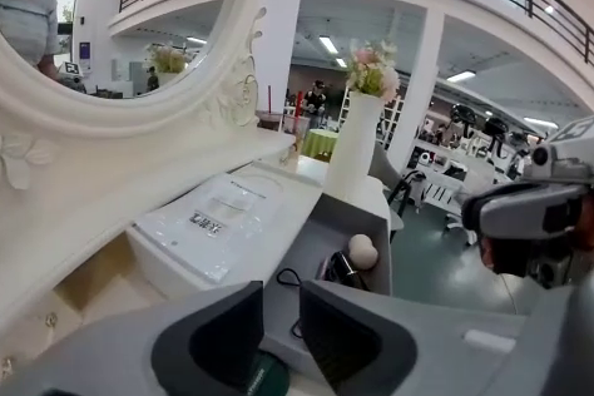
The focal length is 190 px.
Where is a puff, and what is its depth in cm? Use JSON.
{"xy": [362, 250], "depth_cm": 24.9}
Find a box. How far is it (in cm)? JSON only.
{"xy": [316, 250], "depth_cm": 27.9}
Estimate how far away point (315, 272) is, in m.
0.242
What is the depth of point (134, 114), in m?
0.215
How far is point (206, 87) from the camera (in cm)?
32.0
